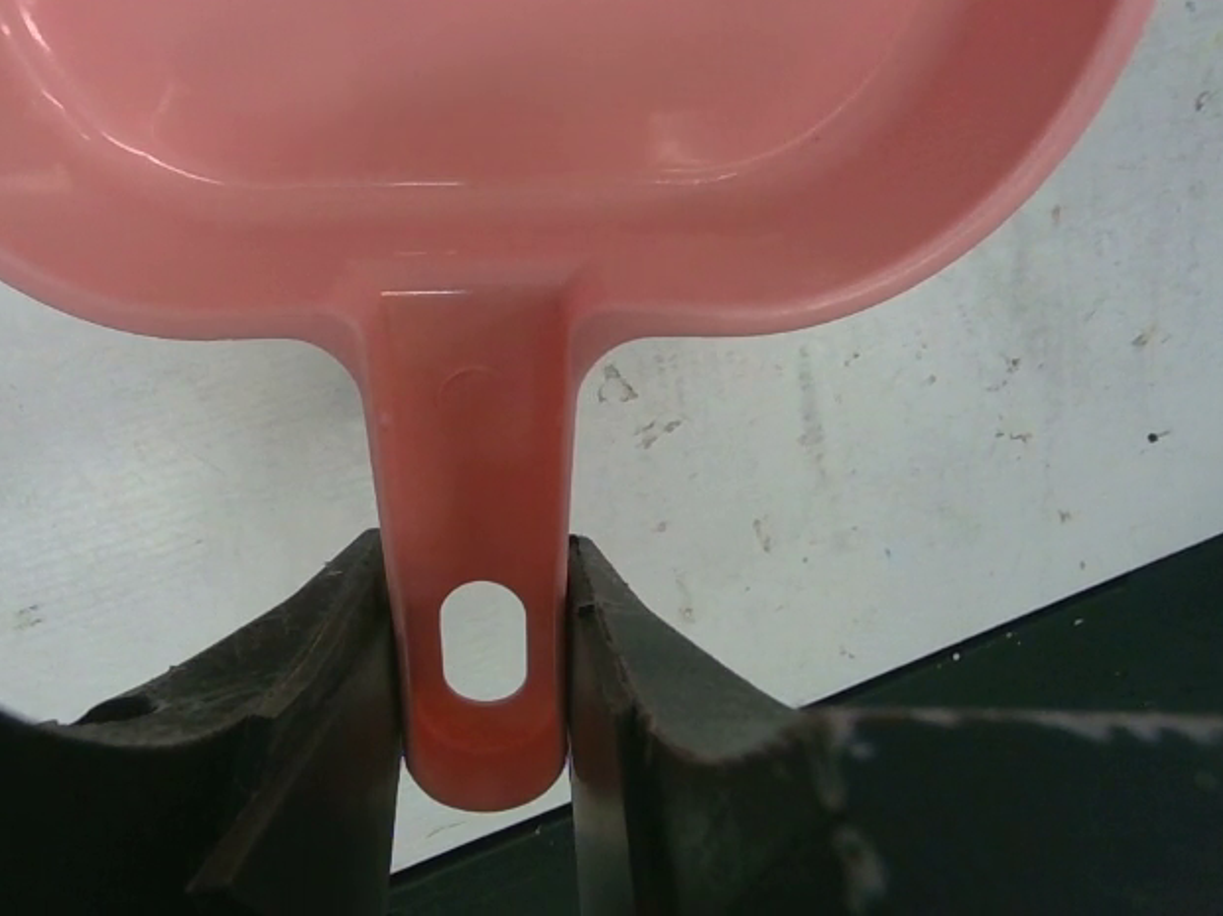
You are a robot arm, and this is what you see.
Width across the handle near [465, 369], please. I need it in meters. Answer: 0.02 m
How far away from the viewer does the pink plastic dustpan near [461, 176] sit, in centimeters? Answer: 12 cm
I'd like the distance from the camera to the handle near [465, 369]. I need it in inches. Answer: 4 in
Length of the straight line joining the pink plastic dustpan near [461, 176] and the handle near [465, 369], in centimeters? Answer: 3 cm
